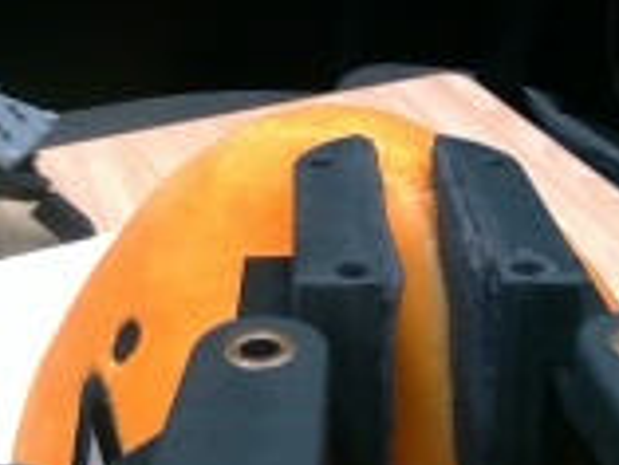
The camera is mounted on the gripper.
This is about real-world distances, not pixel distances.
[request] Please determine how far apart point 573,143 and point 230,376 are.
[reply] I'd say 1.931 meters.
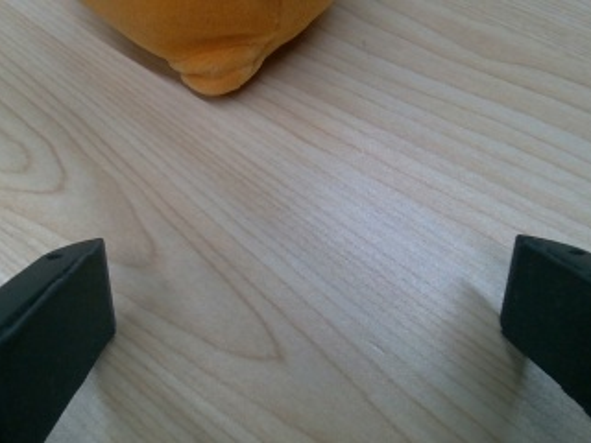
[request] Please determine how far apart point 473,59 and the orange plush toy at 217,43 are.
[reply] I'd say 0.088 meters.
